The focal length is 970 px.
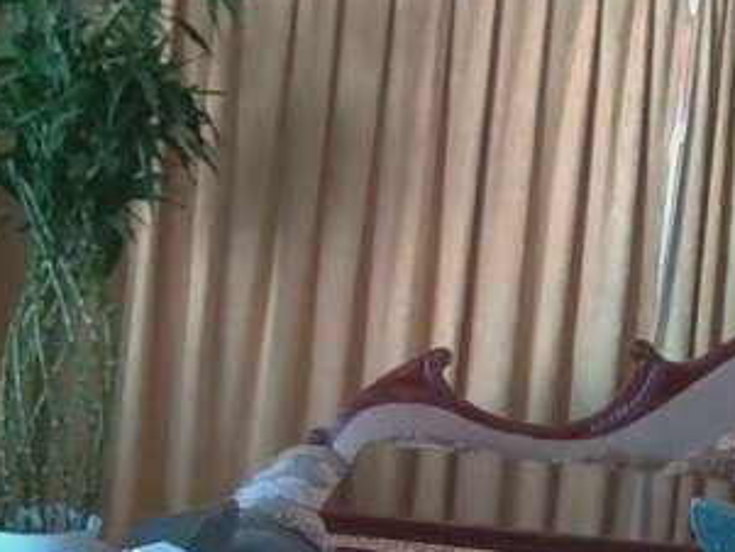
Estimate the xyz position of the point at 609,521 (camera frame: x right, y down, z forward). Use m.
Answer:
(0.297, 0.301, 1.158)

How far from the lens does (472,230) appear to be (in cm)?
324.2

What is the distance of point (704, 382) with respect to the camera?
262.8cm

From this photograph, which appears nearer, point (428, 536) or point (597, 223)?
point (428, 536)

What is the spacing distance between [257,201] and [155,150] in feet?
2.43

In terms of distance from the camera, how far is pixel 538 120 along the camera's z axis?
10.594 ft

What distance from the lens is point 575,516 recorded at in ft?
3.85

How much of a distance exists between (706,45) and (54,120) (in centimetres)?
207.4

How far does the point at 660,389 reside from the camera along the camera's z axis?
2665 millimetres

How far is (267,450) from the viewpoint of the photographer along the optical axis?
327.4cm

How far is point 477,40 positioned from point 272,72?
700 mm

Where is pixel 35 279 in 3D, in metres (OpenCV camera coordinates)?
(-0.878, 0.011, 2.600)

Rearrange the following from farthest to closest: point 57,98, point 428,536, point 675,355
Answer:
point 675,355 > point 57,98 > point 428,536

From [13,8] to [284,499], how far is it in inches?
62.20

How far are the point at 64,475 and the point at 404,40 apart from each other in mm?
1748

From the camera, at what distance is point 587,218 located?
3.23m

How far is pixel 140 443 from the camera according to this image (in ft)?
10.81

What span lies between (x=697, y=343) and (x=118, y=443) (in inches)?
77.41

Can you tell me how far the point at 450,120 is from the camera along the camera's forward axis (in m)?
3.24

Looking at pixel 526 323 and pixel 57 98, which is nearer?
pixel 57 98

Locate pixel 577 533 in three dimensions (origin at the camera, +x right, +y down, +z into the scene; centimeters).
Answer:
(24.5, 30.0, 110.0)

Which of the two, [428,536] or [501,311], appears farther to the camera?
[501,311]

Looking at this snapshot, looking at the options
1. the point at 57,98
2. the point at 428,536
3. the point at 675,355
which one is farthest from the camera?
the point at 675,355
